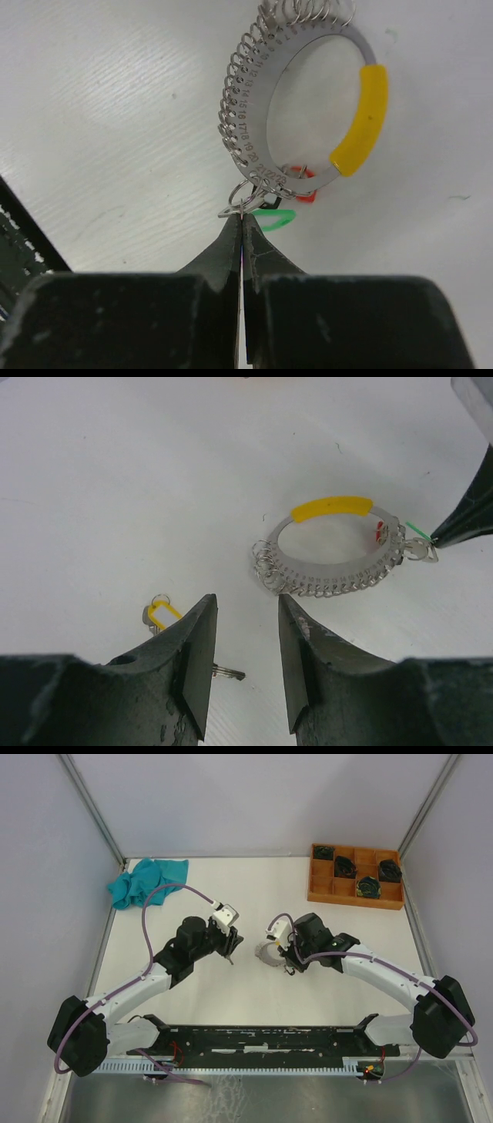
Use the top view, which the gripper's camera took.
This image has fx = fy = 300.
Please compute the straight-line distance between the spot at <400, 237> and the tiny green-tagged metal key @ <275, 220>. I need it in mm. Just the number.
102
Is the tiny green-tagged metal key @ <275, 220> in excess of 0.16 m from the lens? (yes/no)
Yes.
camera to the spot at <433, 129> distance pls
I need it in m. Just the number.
0.22
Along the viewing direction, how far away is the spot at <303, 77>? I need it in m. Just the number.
0.22
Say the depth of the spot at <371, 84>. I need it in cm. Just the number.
20
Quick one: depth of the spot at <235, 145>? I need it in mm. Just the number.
194
